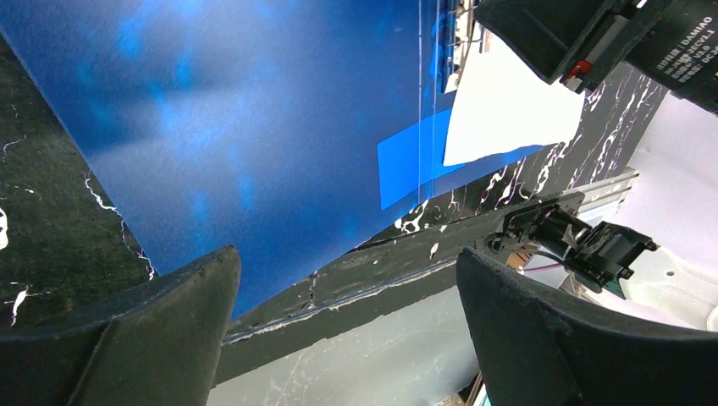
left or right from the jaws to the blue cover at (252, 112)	Left.
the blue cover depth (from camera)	240 mm.
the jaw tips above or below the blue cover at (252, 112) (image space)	Below.
